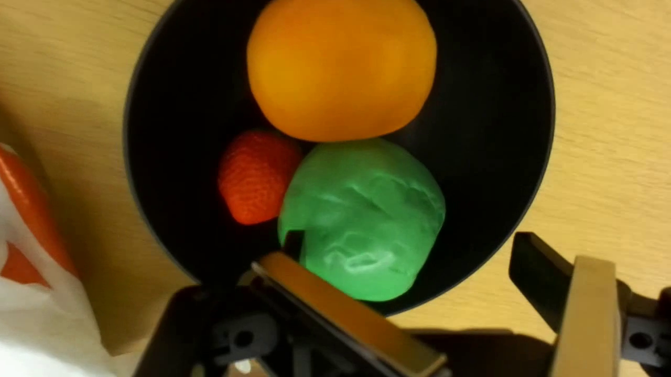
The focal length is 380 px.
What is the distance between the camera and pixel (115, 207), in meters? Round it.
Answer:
0.23 meters
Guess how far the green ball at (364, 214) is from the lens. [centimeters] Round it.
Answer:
15 centimeters
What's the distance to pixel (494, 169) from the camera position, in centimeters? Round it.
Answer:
19 centimeters
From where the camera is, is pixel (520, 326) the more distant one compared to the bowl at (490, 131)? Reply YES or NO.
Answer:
YES
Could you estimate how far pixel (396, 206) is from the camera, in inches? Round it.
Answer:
6 inches
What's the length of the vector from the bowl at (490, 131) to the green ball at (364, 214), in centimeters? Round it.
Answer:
8 centimeters
